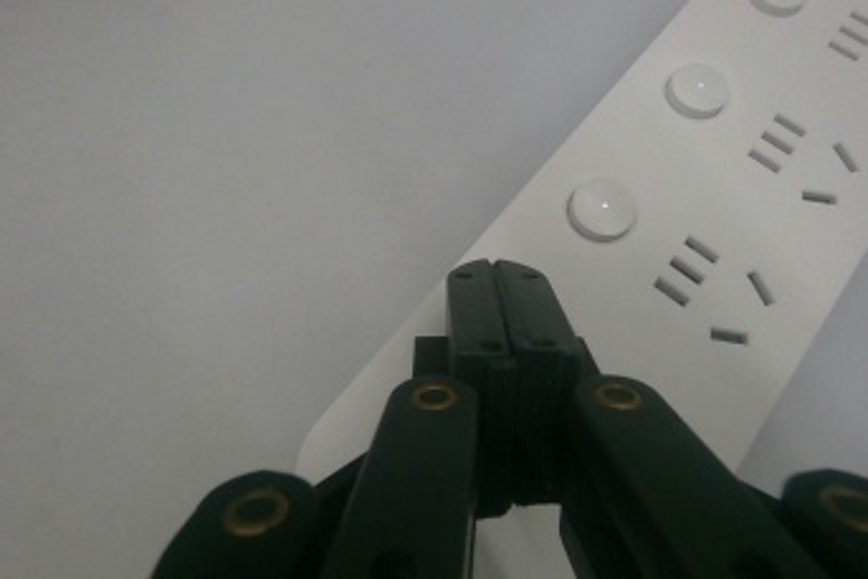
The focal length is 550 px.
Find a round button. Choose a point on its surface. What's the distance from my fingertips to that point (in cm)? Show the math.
Where the fingertips would meet: pixel (472, 307), depth ≈ 11.2 cm
Round button: pixel (601, 213), depth ≈ 11.9 cm
Ahead = object depth − fingertip depth = 11.9 − 11.2 = 0.7 cm
Right of the fingertips ≈ 2.8 cm
Down from the fingertips ≈ -2.0 cm
Straight-line distance = √(ahead² + right² + down²) = √(0.7² + 2.8² + (-2.0)²) = 3.5 cm
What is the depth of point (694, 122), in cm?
13.0
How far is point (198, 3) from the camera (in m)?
0.181
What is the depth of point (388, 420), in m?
0.065
